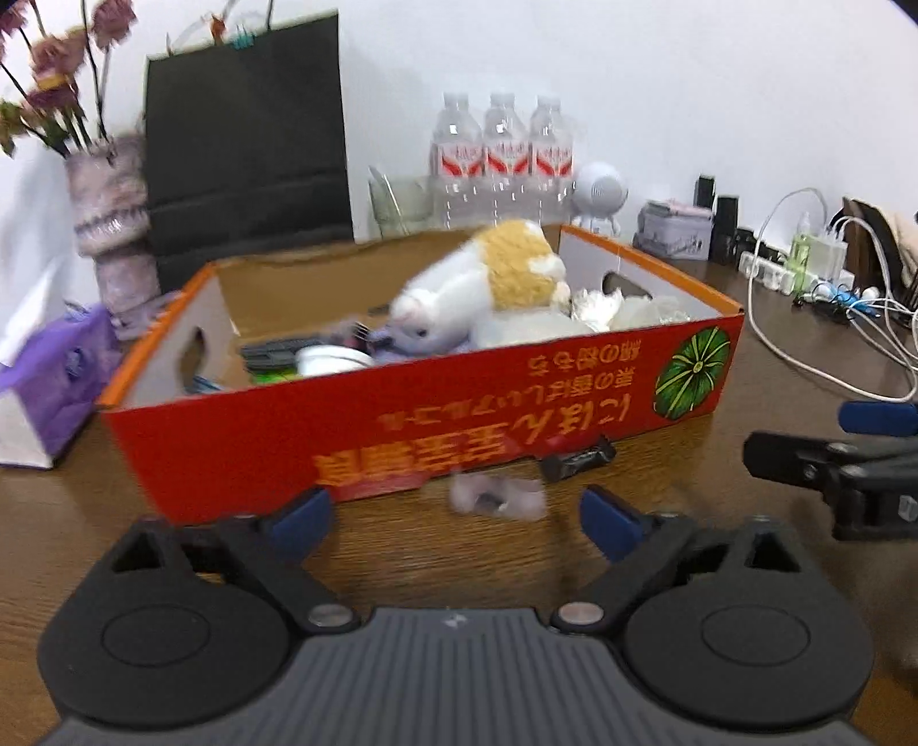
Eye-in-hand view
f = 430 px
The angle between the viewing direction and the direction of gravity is 59 deg.
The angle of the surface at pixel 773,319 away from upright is 90 deg.
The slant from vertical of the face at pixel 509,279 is 12 deg.
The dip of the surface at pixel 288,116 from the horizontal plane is 85 deg.
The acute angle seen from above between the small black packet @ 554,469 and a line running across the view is 11 deg.
